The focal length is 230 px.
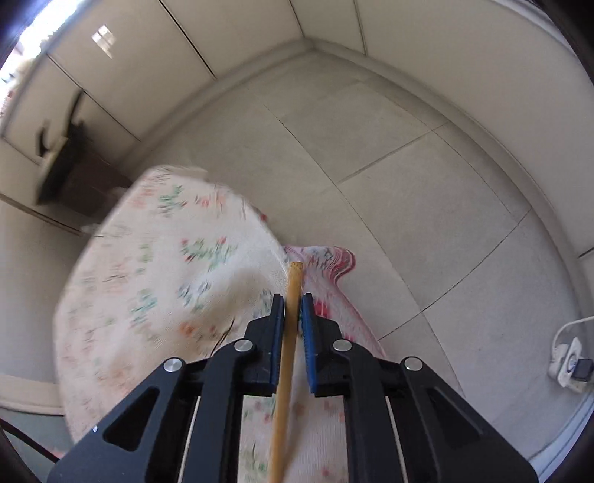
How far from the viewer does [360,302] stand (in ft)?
1.260

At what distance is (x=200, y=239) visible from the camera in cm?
19.6

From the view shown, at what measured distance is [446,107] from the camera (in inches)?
15.18

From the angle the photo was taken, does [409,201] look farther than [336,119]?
No

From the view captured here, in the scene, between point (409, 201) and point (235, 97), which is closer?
point (409, 201)

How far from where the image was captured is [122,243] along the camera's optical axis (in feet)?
0.722

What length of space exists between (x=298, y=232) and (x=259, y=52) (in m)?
0.778

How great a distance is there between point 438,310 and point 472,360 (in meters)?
0.123

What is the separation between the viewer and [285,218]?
491 mm

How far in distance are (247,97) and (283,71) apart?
0.651 ft

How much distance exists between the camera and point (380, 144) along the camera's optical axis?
0.474 meters

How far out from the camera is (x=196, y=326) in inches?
5.91

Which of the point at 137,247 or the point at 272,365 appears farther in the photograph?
the point at 137,247

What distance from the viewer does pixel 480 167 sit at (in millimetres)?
370

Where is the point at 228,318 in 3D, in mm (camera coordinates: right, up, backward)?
(-46, -52, -151)

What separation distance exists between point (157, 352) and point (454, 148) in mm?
643

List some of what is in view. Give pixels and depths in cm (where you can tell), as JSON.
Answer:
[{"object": "power strip", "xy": [572, 367]}, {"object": "wooden chopstick", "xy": [294, 275], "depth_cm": 12.2}]

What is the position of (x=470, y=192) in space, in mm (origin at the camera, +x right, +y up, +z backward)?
(375, 113, -366)
